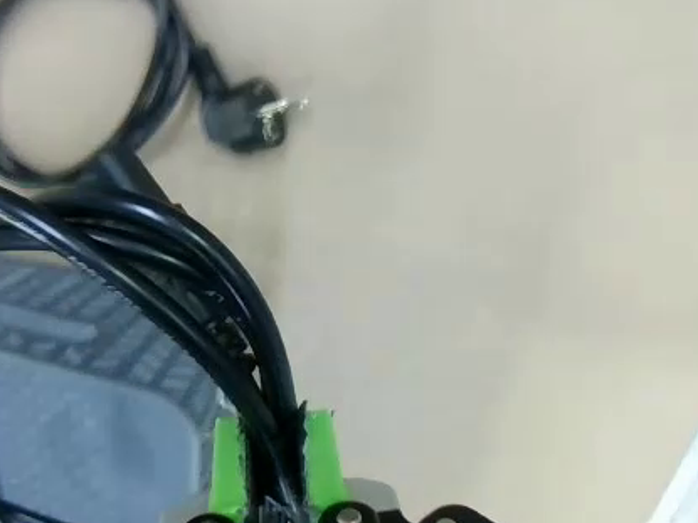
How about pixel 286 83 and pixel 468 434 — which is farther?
pixel 468 434

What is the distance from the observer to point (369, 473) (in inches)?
15.26

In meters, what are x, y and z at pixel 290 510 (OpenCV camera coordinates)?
(-0.013, 0.059, 0.136)

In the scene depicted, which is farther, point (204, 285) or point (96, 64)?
point (96, 64)

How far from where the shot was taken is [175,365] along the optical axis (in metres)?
0.274

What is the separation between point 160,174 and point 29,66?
0.358 feet

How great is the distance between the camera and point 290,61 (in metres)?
0.310

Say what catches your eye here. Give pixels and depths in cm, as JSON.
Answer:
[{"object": "basket", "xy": [36, 446], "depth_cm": 41.3}, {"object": "chunky plug", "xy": [244, 120], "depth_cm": 29.1}]

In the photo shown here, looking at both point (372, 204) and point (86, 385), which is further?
point (372, 204)

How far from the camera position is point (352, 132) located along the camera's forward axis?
32.0cm

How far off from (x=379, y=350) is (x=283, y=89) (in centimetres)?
15.9

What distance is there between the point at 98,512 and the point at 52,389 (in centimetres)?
11.5

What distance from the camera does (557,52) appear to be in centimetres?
29.5

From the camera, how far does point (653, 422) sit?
0.356 meters

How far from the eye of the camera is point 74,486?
1.383 feet

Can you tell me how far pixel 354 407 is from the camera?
0.374 meters

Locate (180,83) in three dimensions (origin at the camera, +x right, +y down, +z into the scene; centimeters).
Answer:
(-8.7, -9.5, 30.4)

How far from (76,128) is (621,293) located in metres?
0.334
